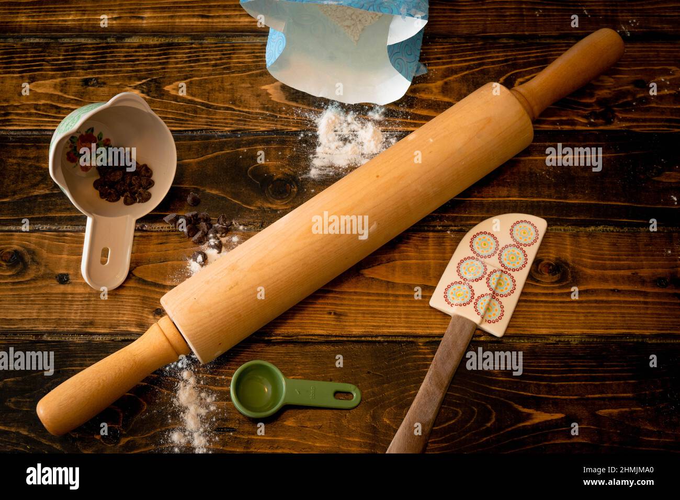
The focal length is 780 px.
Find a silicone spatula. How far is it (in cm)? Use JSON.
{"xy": [473, 307], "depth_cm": 50.0}
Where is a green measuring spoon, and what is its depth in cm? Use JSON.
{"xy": [281, 391], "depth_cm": 49.2}
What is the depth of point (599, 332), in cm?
50.7
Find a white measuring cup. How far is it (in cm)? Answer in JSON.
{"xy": [82, 192], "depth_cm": 50.5}
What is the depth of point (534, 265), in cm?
51.7
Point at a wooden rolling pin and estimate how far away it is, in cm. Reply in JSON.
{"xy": [327, 258], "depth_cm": 48.6}
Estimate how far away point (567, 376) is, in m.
0.499
